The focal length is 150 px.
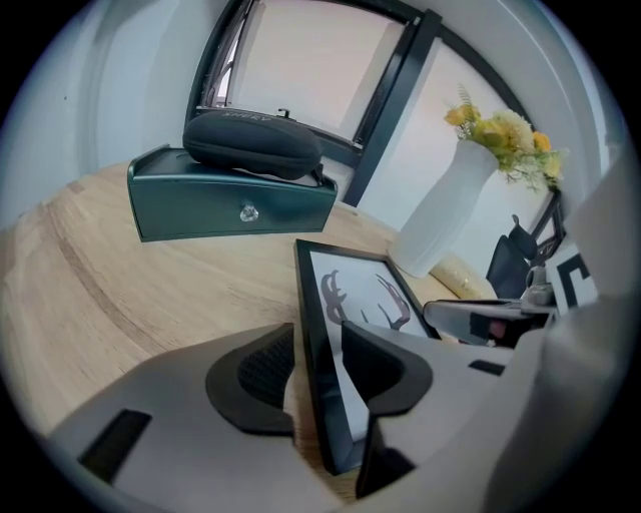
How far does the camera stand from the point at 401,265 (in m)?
0.240

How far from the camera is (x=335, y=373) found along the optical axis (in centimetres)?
8.4

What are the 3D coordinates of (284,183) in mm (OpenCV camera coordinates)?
(-38, -77, 158)

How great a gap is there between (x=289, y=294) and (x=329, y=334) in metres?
0.050

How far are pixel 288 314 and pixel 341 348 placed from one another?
1.92 inches

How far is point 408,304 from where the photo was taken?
16.3cm

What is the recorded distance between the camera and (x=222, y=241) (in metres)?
0.150

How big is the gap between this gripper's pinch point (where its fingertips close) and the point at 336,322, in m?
0.009

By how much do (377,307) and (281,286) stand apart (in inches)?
3.83

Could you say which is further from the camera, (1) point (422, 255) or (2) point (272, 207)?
(1) point (422, 255)

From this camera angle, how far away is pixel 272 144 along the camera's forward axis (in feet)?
0.394

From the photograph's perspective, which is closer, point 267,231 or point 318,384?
point 318,384

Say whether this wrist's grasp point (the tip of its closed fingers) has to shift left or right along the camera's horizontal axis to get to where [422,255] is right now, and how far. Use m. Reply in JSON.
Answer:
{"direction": "right", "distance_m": 0.159}

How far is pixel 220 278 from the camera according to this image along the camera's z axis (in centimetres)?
11.9

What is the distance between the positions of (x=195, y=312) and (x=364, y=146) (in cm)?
71.3

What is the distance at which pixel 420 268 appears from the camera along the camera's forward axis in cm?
22.7

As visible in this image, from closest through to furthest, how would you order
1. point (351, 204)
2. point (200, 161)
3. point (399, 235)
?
1. point (200, 161)
2. point (399, 235)
3. point (351, 204)

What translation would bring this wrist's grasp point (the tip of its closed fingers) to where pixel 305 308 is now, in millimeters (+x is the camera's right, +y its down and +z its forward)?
(-18, -9, 6)

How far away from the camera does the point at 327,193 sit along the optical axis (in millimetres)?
198

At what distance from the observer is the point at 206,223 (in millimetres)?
137

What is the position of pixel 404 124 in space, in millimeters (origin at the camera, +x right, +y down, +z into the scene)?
(392, -591, 514)

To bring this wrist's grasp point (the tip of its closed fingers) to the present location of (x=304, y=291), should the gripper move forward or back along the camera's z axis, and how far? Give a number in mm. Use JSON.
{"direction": "forward", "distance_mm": 19}

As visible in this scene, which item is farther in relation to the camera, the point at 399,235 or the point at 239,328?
the point at 399,235

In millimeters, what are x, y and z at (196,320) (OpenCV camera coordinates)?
(-87, 48, 85)

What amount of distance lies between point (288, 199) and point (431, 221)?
0.686 ft

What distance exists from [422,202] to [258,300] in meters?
0.272

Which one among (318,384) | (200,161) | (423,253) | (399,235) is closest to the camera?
(318,384)
